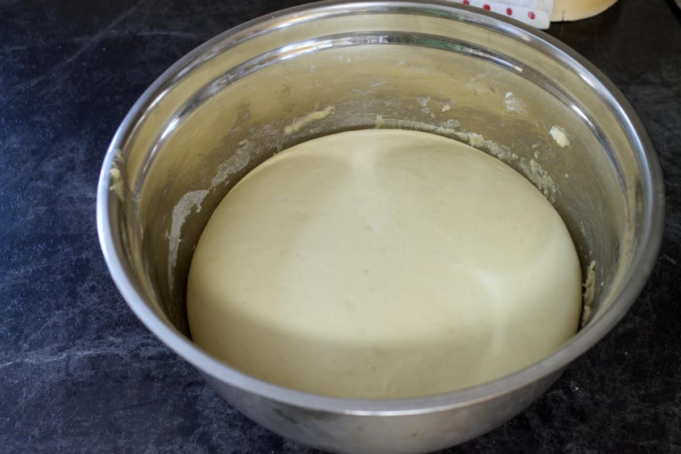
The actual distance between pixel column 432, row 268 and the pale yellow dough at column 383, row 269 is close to three centimetres.
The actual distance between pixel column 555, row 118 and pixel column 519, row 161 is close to five centimetres.
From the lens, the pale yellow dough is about fifty-one centimetres away.
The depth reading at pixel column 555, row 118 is fifty-three centimetres.
